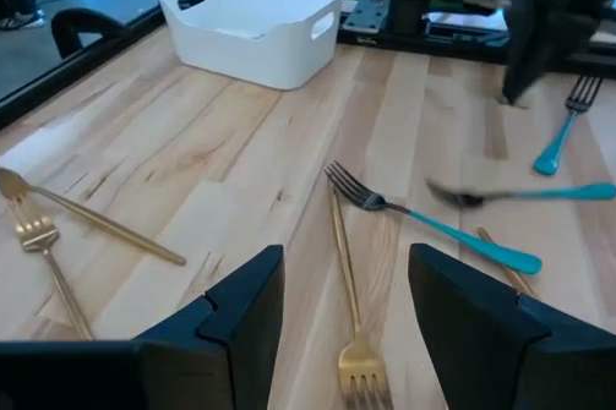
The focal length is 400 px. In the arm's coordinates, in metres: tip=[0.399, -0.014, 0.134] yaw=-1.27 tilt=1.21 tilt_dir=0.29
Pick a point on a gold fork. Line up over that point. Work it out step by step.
Gold fork: pixel (352, 361)
Going straight down, the gripper lands: below the picture
Offset right in the picture ≈ 0.019 m
Offset up in the picture ≈ 0.042 m
Picture right, in the arm's axes = (cos(yaw), sin(yaw)) = (cos(-1.27), sin(-1.27)) = (0.296, -0.955)
Picture up, in the arm's axes = (-sin(yaw), cos(yaw)) = (0.955, 0.296)
Move = offset right * picture right + offset up * picture up = 0.019 * (0.296, -0.955) + 0.042 * (0.955, 0.296) = (0.046, -0.006) m
Target = tip + move = (0.399, -0.014) + (0.046, -0.006) = (0.445, -0.020) m
Distance to move = sqrt(0.046^2 + (-0.006)^2) = 0.046 m
Lined up to begin with (within 0.02 m)? 0.046 >= 0.02, so no
